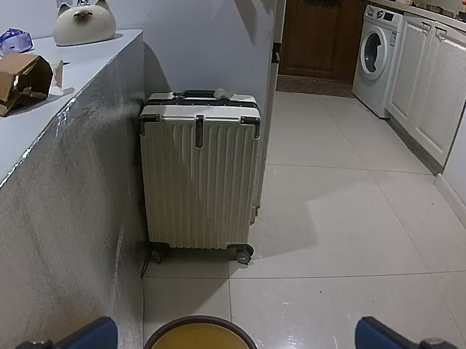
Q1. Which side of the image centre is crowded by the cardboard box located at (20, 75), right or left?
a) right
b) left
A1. b

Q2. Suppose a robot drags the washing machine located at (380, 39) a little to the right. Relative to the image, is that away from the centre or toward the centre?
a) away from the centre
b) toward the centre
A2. a

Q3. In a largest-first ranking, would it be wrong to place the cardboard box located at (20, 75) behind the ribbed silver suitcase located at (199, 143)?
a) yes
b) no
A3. b

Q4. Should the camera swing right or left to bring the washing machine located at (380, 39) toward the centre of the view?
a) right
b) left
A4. a

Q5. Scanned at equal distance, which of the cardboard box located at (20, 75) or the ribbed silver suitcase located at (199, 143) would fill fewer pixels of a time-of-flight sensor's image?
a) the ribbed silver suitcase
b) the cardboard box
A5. b

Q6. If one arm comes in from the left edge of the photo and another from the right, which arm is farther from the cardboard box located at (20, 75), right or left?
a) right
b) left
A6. a

